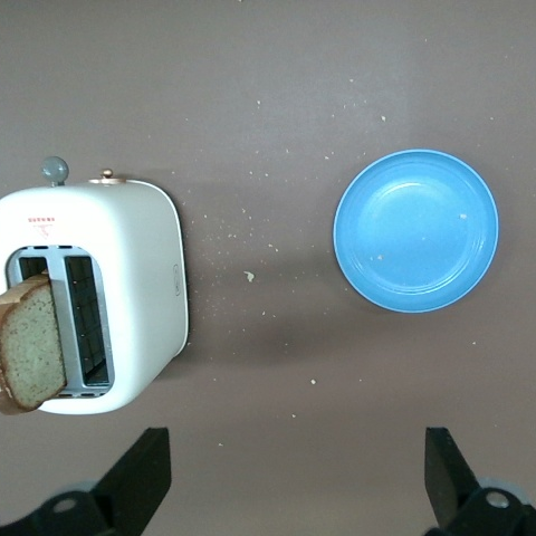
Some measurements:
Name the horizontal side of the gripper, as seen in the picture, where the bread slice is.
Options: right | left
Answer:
left
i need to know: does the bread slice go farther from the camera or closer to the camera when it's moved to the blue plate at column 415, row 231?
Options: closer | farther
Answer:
farther
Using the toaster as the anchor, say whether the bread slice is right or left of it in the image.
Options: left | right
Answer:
left
